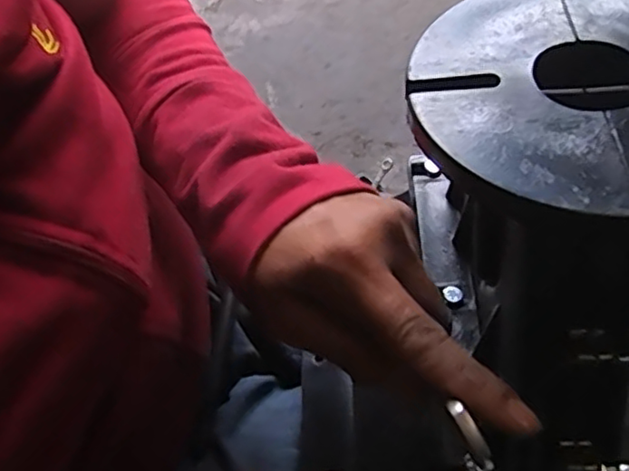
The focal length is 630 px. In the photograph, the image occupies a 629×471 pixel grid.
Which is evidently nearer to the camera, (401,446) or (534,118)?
(534,118)

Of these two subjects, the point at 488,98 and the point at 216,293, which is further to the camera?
the point at 216,293

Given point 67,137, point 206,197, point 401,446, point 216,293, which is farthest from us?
point 216,293

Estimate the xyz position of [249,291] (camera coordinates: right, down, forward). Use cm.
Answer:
(-2.8, 2.3, 26.3)

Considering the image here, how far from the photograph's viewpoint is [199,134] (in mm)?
306

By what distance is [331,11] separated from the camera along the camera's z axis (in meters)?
1.413

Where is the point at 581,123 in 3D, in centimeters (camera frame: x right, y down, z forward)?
(8.4, -3.6, 19.8)

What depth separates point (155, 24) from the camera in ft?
1.172

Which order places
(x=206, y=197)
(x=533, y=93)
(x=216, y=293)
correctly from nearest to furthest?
(x=533, y=93)
(x=206, y=197)
(x=216, y=293)

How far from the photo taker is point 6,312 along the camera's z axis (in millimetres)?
206

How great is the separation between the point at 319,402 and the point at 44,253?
0.209 meters

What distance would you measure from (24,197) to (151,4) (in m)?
0.186

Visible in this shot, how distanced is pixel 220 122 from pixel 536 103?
0.157 metres

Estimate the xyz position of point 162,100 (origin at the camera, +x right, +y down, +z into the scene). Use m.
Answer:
(-0.081, -0.072, 0.327)

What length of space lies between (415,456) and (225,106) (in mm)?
218

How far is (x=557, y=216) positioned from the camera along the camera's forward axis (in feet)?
0.604

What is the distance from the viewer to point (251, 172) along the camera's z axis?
0.910ft

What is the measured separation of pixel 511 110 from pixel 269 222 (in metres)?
0.105

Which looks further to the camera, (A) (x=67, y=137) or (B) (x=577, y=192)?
(A) (x=67, y=137)

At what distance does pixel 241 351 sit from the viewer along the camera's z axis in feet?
1.400

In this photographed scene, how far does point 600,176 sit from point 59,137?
0.191 metres

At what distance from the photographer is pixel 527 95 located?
0.209m

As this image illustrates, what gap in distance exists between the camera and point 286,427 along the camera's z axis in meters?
0.380
